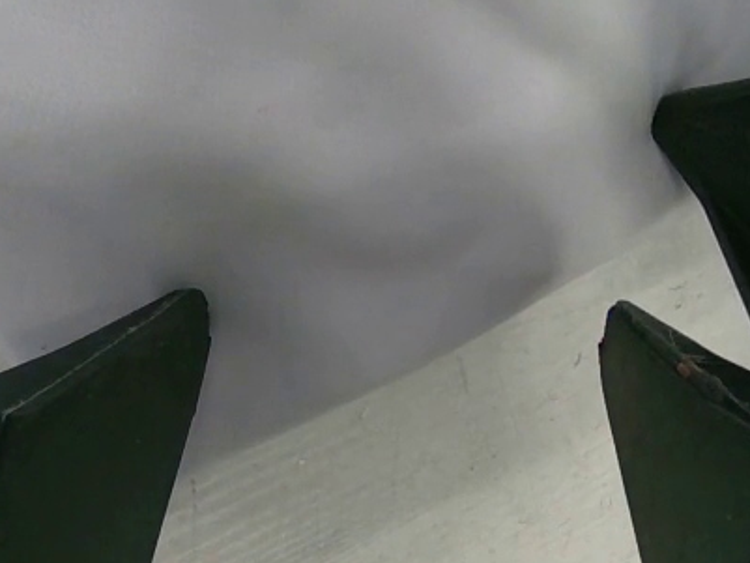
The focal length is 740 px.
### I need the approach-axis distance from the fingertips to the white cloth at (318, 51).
4.3 cm

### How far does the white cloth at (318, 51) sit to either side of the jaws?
left: 1.7 cm

